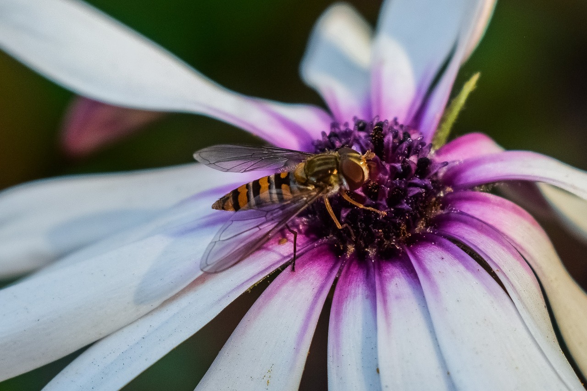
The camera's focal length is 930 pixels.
To grasp the insect on flower, what opening width is needed? (Unit: centimetres) Format: JSON
=> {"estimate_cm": 0.8}
I'd like the real length of the insect on flower, please. (Unit: centimetres) Format: JSON
=> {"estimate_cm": 1.2}
Estimate the real-world distance between the insect on flower seen at (276, 194) and the petal with purple base seen at (165, 326). (Unit: centimetres) Format: JSON
=> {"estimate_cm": 1.0}
